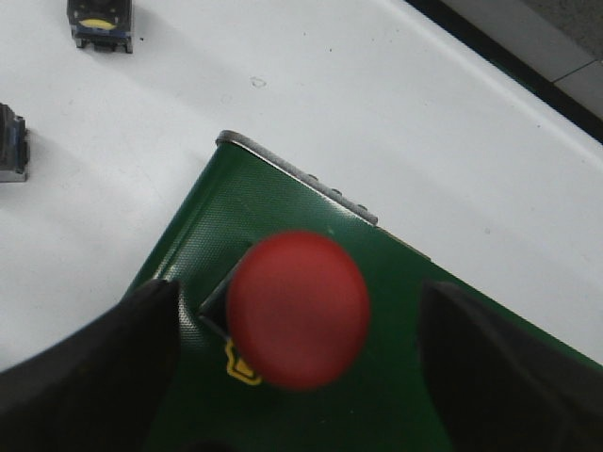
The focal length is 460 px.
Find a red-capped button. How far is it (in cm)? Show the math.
Position in the image: (298, 313)
Opposite edges: (298, 232), (298, 389)
Size in pixels = 389 - 232 = 157 px
Actual size ≈ 4.5 cm
Distance = focal length · actual size / size in pixels = 460 · 4.5 / 157 = 13.2 cm
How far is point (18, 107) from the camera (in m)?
0.24
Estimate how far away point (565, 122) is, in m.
0.35
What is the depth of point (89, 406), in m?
0.07
